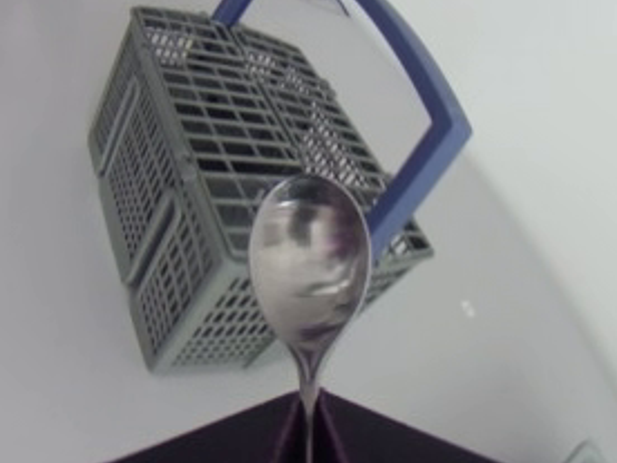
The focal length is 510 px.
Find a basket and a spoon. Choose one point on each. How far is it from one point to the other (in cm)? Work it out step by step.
Basket: pixel (217, 119), depth ≈ 28.0 cm
Spoon: pixel (307, 251), depth ≈ 11.9 cm
Gap in the image plane ≈ 9.8 cm
Depth gap = 28.0 - 11.9 = 16.1 cm
Straight-line distance = sqrt(gap in the image plane^2 + depth gap^2) = sqrt(9.8^2 + 16.1^2) = 18.8 cm
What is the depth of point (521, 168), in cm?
75.2
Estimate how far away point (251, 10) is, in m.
0.72
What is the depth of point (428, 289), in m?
0.51
